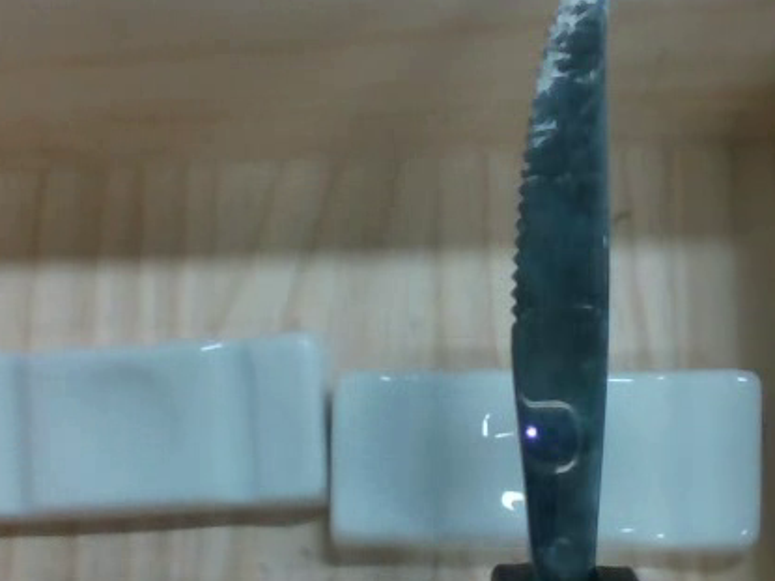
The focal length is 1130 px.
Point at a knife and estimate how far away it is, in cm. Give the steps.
Position in the image: (564, 314)
Opposite edges: (514, 290), (607, 292)
Size in the image = √((607 − 514)² + (292 − 290)²) = 93 px
True size ≈ 1.4 cm
Distance from the camera = focal length × true size / size in the image = 1130 × 1.4 / 93 = 17.0 cm
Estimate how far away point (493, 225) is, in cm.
31.8
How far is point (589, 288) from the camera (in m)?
0.170
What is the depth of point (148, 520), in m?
0.309
